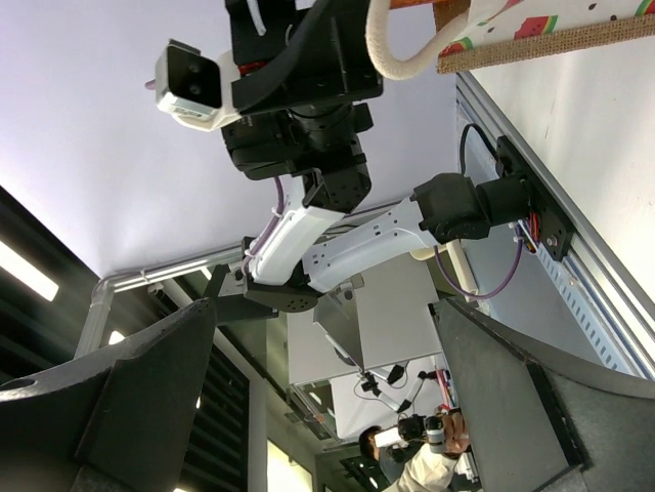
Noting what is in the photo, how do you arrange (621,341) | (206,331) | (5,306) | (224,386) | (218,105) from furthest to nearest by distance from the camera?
(224,386), (5,306), (621,341), (218,105), (206,331)

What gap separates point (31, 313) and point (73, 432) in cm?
262.0

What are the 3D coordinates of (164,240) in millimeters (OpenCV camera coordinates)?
(-401, -24, 958)

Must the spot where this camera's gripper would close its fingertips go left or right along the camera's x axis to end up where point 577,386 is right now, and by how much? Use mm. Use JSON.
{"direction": "right", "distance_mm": 41}

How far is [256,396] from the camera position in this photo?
14.196 ft

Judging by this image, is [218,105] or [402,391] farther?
[402,391]

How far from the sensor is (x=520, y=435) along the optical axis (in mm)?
83

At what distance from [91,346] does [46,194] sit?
33.7cm

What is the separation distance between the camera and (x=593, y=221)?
42.0cm

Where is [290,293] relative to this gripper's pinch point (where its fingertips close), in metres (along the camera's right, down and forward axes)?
(-0.058, 0.044, 0.435)

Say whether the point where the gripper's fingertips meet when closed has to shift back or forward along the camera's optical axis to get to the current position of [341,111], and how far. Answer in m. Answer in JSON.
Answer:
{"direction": "forward", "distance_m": 0.175}

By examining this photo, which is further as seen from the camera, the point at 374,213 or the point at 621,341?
the point at 374,213

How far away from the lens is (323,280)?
0.600 m

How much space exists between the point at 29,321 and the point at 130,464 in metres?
2.587

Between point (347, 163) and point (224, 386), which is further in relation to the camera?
point (224, 386)

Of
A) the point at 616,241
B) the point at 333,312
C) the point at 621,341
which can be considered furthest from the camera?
the point at 333,312

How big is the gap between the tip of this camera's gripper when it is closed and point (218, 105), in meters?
0.210

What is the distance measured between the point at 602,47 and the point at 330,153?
0.822ft

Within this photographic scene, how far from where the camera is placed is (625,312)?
40.0 centimetres

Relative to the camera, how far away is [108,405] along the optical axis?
0.076 meters

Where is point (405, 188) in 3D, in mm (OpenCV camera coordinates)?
(172, -144, 930)

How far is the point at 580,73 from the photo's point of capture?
374mm

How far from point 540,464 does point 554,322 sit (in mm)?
586

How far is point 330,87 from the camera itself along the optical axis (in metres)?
0.258

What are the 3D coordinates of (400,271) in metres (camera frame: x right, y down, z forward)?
(0.454, 0.136, 2.639)

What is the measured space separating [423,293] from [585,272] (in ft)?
6.920

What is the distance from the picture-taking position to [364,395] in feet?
11.014
